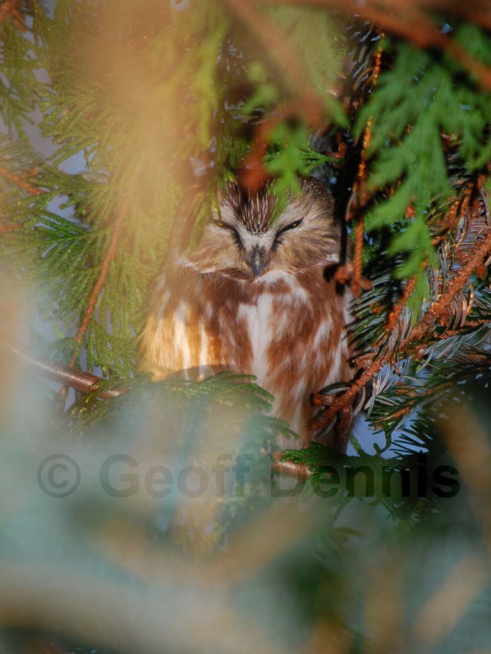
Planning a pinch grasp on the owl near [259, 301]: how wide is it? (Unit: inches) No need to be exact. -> Probably around 4 inches.
